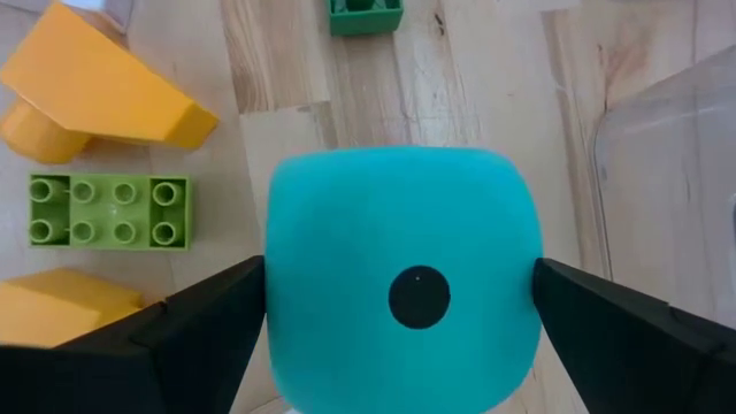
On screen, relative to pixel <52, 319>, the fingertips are higher.
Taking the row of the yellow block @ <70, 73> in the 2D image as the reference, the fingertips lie below it.
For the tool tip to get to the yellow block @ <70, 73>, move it 12.4 cm to the left, 5.4 cm up and 5.4 cm forward.
